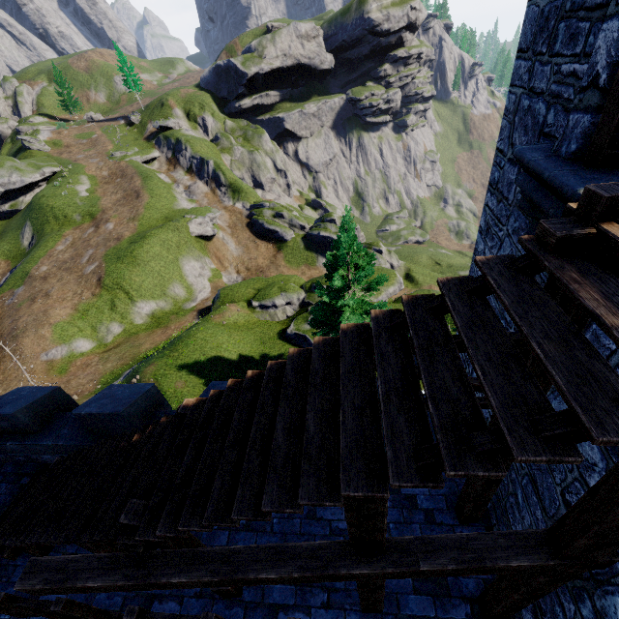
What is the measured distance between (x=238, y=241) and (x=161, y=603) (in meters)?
40.7

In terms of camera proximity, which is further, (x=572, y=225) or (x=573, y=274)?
(x=572, y=225)

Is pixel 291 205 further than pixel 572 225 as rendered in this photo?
Yes

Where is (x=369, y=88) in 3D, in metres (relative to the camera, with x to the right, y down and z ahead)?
(13.11, -47.93, 67.12)

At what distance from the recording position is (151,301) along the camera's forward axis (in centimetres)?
3350

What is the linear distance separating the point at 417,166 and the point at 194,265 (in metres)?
63.8

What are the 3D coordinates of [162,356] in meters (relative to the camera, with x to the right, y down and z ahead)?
(-11.39, 3.62, 23.91)

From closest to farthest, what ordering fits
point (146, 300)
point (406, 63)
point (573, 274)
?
point (573, 274) → point (146, 300) → point (406, 63)

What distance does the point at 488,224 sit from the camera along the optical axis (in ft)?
21.0

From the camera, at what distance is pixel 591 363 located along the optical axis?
1.87 meters

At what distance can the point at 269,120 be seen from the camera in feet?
212

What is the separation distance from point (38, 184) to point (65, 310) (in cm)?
2992

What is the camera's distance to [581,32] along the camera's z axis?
3.51m

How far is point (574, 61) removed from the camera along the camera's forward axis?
3.65m

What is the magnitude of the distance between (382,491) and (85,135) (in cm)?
7643

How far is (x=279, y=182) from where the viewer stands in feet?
198

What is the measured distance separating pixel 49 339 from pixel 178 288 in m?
12.5

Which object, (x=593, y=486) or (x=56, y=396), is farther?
(x=56, y=396)

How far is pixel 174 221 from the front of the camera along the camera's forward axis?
123 ft

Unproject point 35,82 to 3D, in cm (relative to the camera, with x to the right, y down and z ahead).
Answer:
(-6008, -4969, 6781)

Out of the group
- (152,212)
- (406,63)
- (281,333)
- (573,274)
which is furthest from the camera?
(406,63)

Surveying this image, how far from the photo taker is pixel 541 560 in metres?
3.04

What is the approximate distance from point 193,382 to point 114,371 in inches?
382
